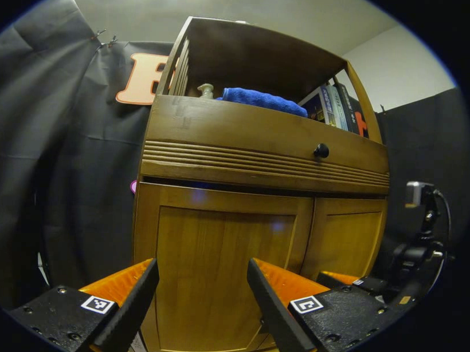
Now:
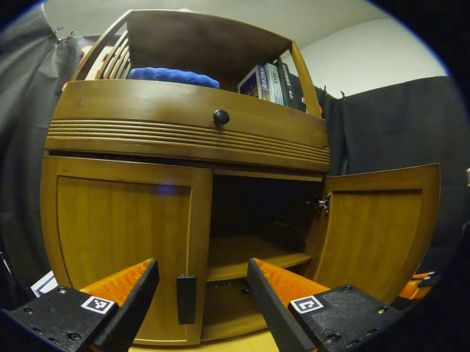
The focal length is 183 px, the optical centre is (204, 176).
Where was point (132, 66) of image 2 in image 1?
[193, 79]
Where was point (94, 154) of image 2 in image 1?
[205, 184]
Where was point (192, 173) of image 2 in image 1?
[298, 202]
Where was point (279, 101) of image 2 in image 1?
[344, 125]
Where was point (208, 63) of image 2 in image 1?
[267, 80]
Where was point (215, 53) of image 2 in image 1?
[275, 70]
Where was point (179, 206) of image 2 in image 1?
[284, 235]
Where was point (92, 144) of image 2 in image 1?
[205, 174]
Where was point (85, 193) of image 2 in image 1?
[193, 224]
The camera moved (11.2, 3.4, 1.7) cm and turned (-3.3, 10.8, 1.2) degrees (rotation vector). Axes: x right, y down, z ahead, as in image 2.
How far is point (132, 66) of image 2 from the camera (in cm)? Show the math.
In image 1: (193, 79)
Lens distortion: too large to triangulate
Estimated depth ~ 60.3 cm
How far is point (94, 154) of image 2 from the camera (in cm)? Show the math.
In image 1: (205, 184)
Lens distortion: too large to triangulate
Estimated depth ~ 22.7 cm
